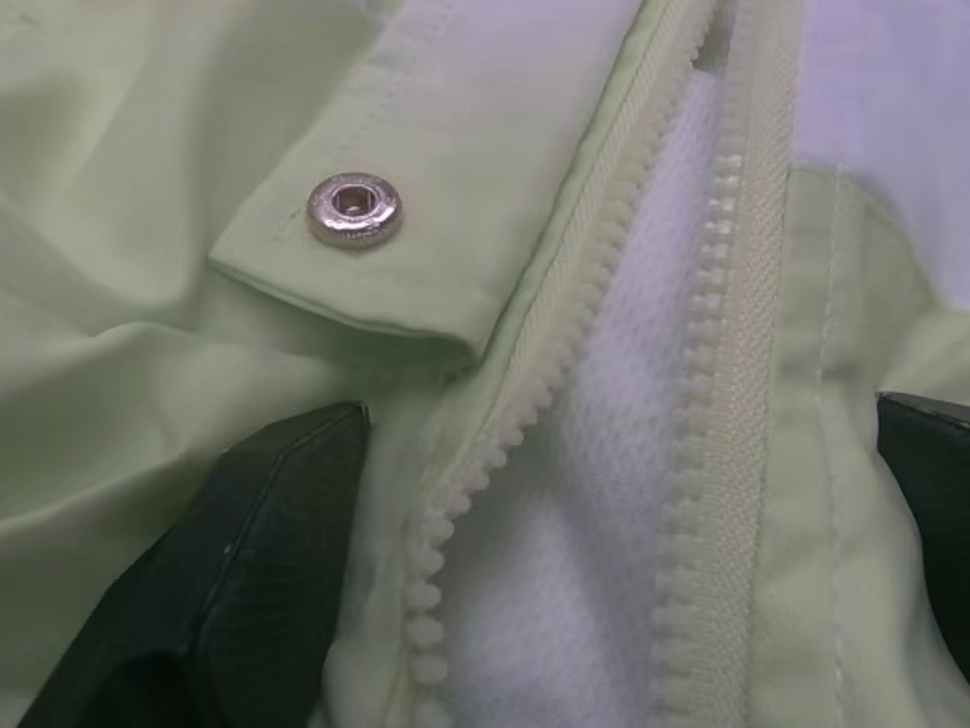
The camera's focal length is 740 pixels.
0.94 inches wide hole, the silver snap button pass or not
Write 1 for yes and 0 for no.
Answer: 1
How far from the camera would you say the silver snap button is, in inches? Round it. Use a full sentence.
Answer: The distance from the camera to the silver snap button is 4 inches.
